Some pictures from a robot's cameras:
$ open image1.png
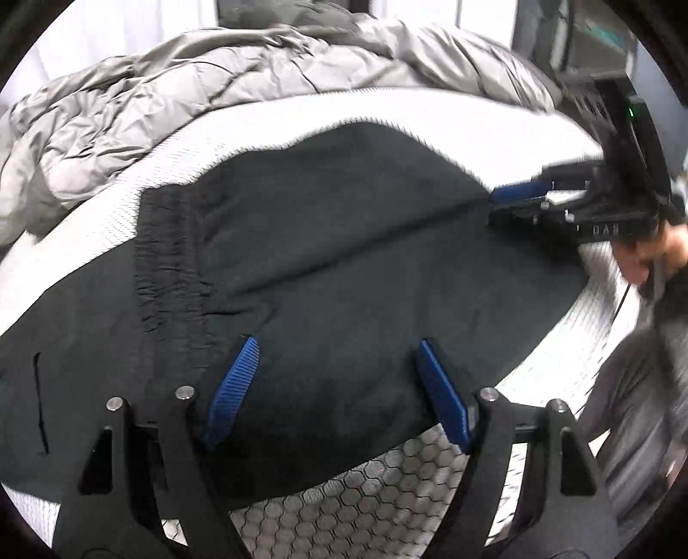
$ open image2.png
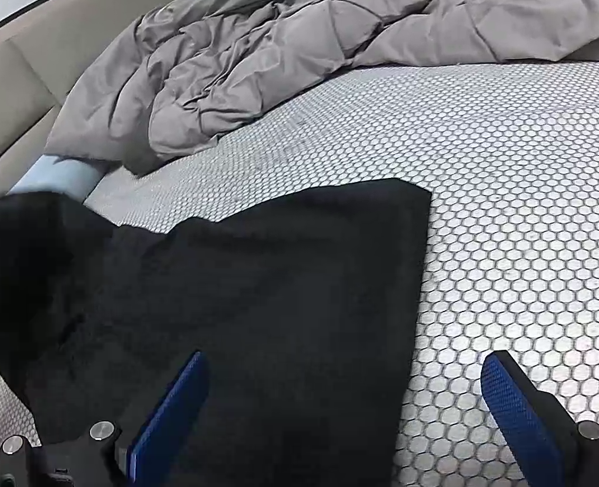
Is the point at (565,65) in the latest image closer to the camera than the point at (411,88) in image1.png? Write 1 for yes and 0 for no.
1
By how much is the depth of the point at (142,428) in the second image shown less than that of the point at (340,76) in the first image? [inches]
16.0 in.
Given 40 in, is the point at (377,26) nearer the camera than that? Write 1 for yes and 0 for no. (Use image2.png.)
1
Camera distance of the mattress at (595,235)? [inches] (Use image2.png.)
7.1 in.
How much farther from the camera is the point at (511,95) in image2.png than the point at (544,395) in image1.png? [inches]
7.2 in.
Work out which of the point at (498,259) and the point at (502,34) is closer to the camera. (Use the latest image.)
The point at (498,259).
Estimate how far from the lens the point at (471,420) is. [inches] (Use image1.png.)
2.5 in.
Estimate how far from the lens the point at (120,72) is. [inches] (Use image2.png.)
32.5 in.
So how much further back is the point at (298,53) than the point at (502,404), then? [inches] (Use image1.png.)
15.9 in.
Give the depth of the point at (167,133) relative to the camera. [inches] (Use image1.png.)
15.0 in.
